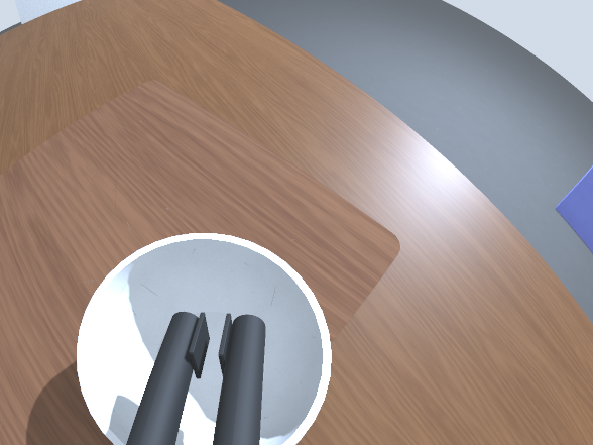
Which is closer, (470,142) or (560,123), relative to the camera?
(470,142)

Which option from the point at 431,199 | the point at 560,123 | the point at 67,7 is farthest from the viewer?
the point at 560,123

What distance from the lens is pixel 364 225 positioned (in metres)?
0.19

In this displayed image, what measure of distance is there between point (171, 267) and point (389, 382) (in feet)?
0.38

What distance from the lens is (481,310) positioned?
0.16m

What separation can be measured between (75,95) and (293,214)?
0.25m

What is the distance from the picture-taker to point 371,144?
233mm

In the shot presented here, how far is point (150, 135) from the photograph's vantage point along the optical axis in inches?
8.37

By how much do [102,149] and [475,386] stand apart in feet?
0.93

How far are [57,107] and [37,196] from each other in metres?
0.12

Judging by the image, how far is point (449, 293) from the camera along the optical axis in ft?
0.55

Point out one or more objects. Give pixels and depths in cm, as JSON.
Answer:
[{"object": "bowl", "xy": [216, 291], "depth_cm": 14.2}]

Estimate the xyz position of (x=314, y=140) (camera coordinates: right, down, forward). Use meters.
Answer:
(0.013, -0.059, 0.228)

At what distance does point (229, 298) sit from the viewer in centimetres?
14.3

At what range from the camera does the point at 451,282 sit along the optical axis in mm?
172

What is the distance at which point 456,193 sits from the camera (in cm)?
21.5

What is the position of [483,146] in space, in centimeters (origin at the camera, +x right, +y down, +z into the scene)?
(95.6, -38.5, 142.1)

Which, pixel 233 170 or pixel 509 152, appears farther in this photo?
pixel 509 152
